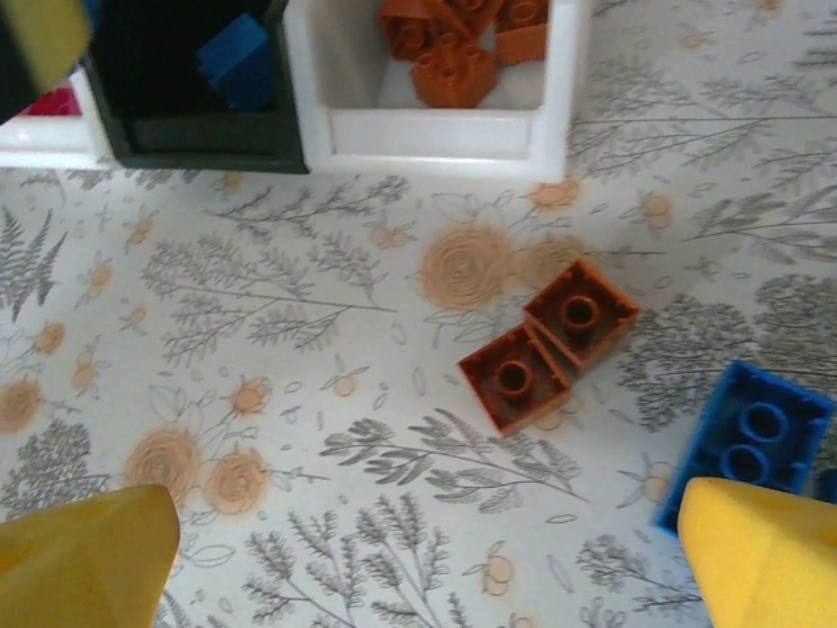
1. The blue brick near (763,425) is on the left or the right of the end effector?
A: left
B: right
B
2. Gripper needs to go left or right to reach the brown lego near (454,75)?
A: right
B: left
A
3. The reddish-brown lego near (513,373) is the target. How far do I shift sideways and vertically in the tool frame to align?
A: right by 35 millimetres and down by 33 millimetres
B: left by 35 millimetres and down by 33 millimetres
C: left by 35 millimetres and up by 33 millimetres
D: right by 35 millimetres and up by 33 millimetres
A
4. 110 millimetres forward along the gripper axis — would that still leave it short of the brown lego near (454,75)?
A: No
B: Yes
B
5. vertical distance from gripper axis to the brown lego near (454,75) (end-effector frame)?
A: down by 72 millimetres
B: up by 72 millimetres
B
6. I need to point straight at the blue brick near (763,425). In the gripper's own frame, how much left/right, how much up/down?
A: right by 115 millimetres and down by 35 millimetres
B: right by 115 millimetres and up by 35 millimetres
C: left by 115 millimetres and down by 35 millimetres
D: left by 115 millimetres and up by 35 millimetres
A
